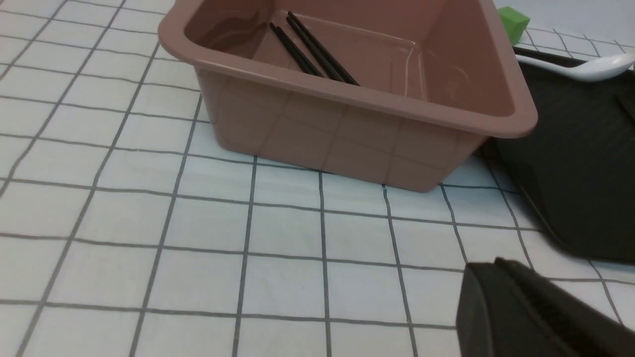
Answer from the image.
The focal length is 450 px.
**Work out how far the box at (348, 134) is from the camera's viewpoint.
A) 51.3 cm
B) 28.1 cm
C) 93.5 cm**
B)

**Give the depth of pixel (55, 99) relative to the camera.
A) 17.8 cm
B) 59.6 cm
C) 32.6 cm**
C)

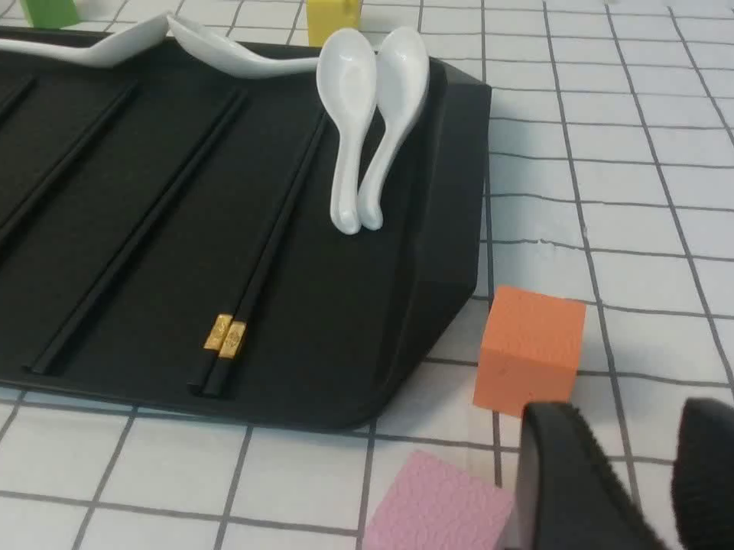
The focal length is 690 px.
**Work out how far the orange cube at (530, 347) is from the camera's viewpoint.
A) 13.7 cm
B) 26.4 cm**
B)

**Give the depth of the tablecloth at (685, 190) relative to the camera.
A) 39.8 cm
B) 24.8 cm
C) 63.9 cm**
A)

